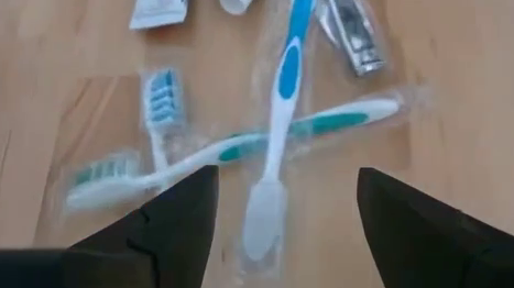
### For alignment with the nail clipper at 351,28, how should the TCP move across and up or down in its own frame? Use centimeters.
Right 3.6 centimeters and up 3.5 centimeters

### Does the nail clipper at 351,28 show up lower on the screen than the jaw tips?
Nope

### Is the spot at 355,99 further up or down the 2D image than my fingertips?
Up

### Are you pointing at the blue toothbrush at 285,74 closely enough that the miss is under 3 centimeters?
Yep

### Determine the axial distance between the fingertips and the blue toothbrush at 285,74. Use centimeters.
7.5 centimeters

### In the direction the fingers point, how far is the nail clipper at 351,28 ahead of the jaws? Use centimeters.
9.5 centimeters

